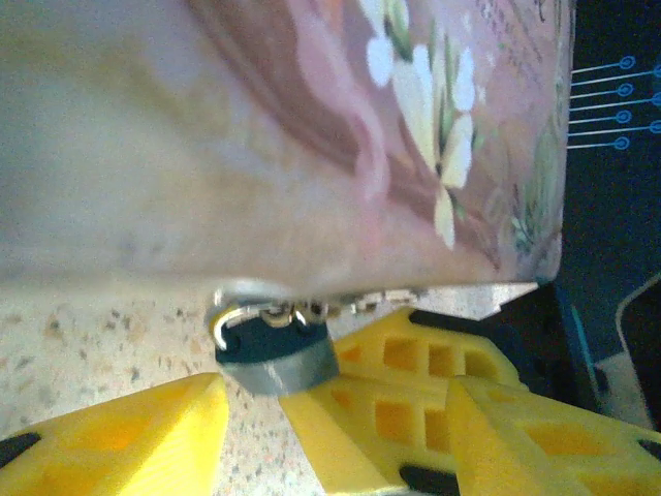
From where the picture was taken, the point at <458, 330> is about 12.3cm away.
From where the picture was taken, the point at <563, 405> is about 7.3cm away.
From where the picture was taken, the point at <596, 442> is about 6.4cm away.
